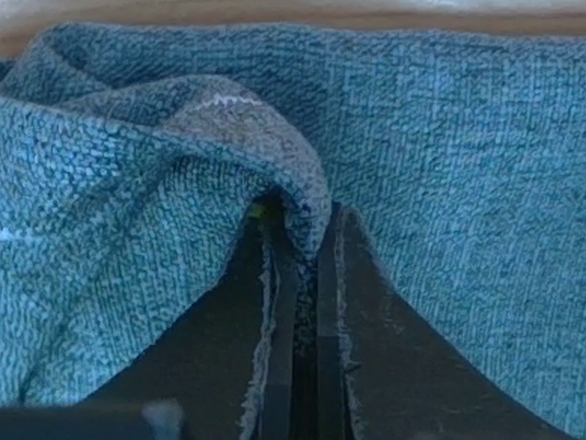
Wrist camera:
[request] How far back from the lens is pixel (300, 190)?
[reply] I'd estimate 5.3 in.
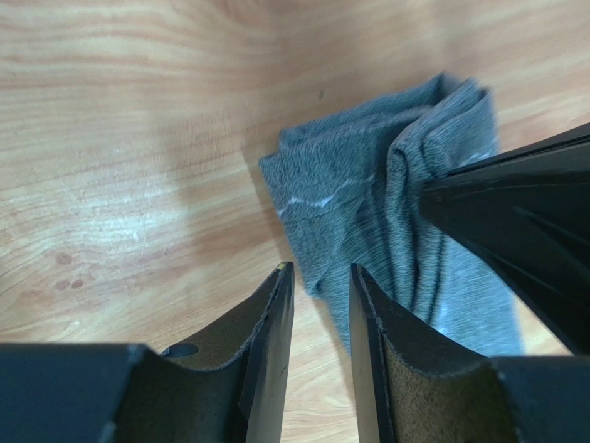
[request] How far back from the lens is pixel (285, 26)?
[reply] I'd estimate 6.5 in.
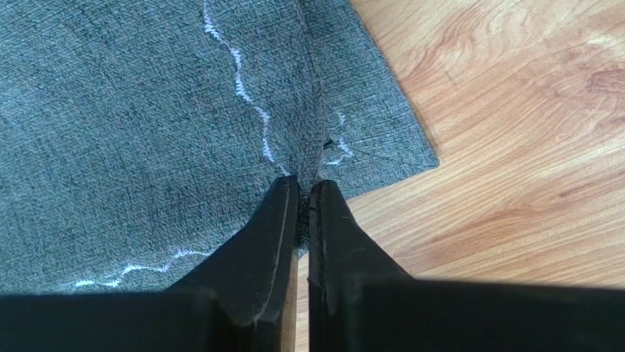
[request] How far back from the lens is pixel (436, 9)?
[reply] I'd estimate 6.1 in.
